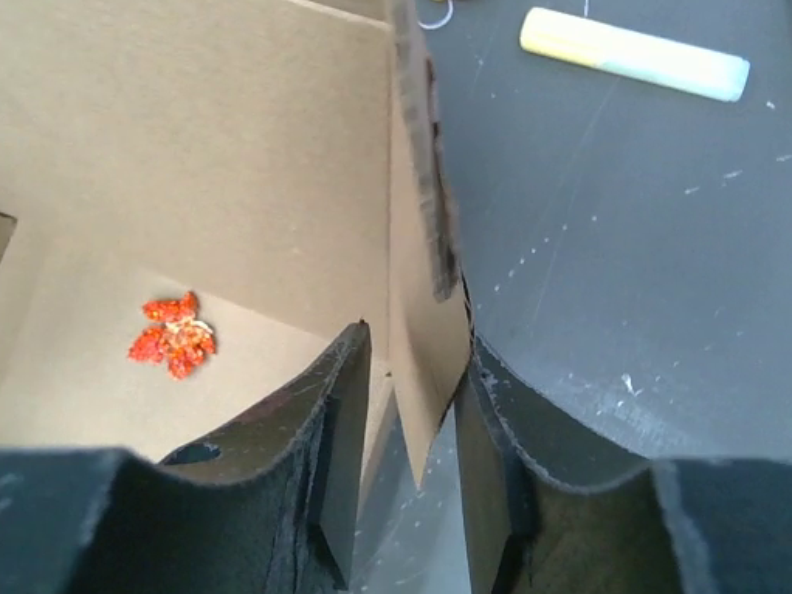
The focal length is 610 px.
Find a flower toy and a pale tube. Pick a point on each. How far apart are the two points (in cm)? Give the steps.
Flower toy: pixel (180, 340), depth ~ 33.8 cm
Pale tube: pixel (555, 34), depth ~ 32.2 cm
Gap in the image plane ~ 26.4 cm
Depth gap = 33.8 - 32.2 = 1.6 cm
Straight-line distance = sqrt(gap in the image plane**2 + depth gap**2) = sqrt(26.4**2 + 1.6**2) = 26.4 cm
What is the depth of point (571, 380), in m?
0.317
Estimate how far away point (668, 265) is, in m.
0.316
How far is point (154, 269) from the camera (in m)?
0.340
